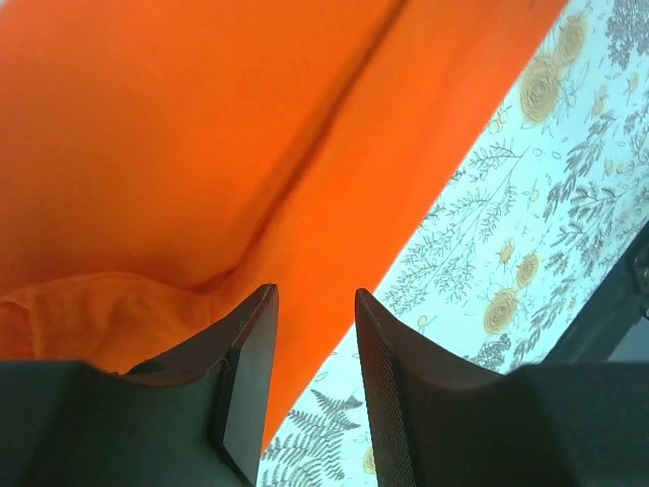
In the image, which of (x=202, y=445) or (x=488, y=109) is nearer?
(x=202, y=445)

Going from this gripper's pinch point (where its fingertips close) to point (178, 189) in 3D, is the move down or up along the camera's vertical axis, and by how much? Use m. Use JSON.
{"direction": "up", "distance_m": 0.043}

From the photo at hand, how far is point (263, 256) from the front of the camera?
0.199 m

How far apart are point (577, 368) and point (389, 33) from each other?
204 mm

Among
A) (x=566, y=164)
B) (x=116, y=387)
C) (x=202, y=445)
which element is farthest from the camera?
(x=566, y=164)

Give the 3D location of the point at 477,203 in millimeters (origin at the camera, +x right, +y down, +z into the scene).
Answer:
(111, -30, 275)

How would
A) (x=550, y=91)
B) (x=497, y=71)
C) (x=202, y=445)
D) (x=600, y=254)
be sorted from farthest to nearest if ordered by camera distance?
1. (x=600, y=254)
2. (x=550, y=91)
3. (x=497, y=71)
4. (x=202, y=445)

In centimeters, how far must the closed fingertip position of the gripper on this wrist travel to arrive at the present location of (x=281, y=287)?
6.2

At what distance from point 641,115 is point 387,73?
28.2 centimetres

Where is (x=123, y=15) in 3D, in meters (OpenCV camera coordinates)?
(-0.071, -0.085, 0.145)

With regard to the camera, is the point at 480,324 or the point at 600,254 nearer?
the point at 480,324

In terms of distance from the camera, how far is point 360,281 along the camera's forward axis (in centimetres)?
23.9

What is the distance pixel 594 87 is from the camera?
30.0 cm

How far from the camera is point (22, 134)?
0.462ft

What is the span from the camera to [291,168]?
19.6cm

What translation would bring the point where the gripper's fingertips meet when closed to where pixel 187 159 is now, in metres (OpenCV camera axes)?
(-0.054, -0.055, 0.020)

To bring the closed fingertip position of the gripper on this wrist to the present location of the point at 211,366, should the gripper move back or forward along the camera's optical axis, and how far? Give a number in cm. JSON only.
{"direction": "back", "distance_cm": 7.5}

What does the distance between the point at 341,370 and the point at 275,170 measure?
0.140 m

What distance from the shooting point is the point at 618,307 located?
0.437 metres

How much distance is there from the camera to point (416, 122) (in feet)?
0.740

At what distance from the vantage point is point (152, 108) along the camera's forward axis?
157 mm

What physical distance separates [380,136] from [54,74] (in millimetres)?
149

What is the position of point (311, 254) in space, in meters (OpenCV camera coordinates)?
(-0.003, 0.004, 0.214)

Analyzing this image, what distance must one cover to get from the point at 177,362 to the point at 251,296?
0.054m

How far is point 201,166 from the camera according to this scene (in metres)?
0.174

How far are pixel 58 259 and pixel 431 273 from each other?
21.6 cm

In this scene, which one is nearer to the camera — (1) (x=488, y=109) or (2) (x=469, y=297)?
(1) (x=488, y=109)
